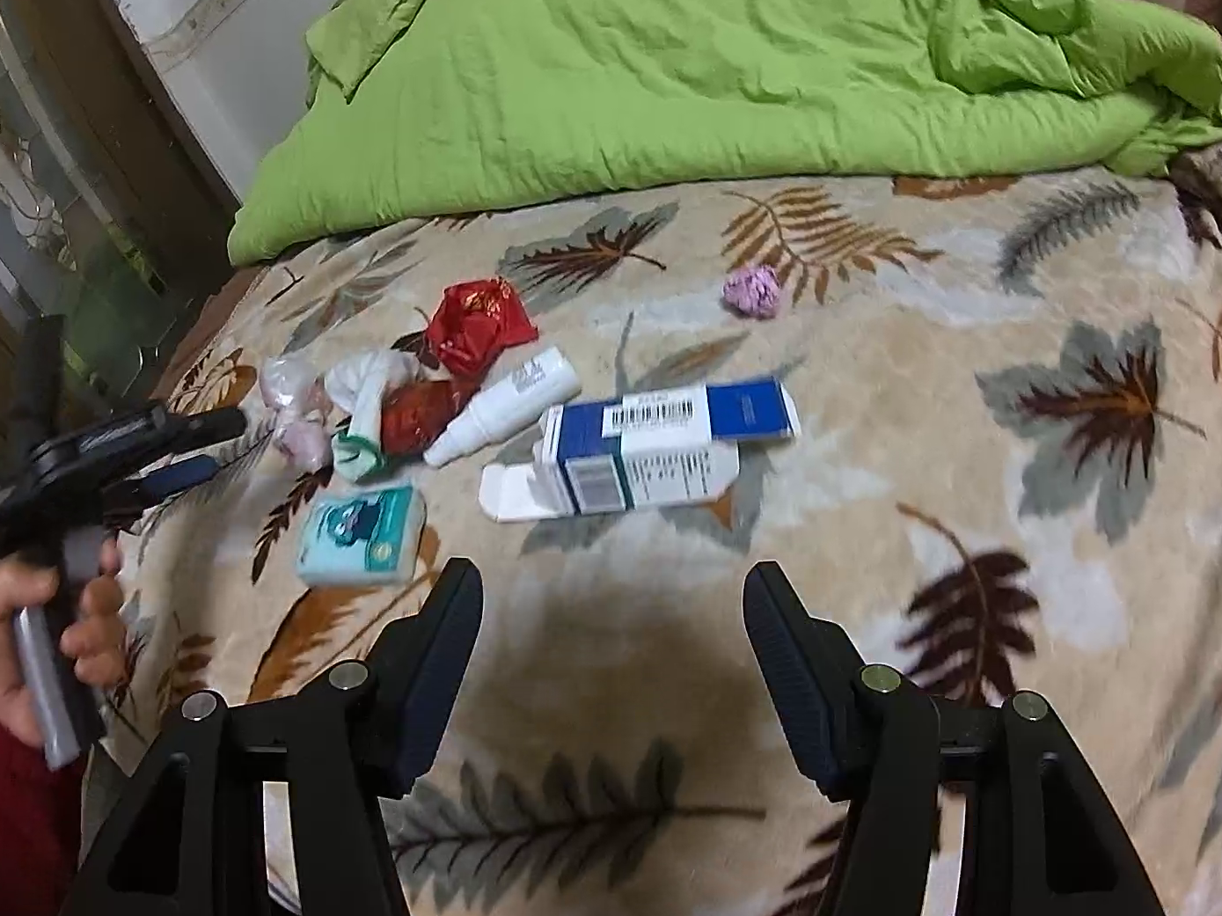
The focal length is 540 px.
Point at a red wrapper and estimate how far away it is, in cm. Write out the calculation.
Location: (481, 319)
Edge pixels: (448, 286), (498, 354)
Apparent span = sqrt((498 - 448)**2 + (354 - 286)**2) = 84 px
Physical span ~ 5.5 cm
Distance = focal length * physical span / apparent span = 540 * 5.5 / 84 = 35.4 cm
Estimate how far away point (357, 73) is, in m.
0.486
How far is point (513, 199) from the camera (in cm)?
48.2
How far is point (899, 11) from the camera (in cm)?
34.9
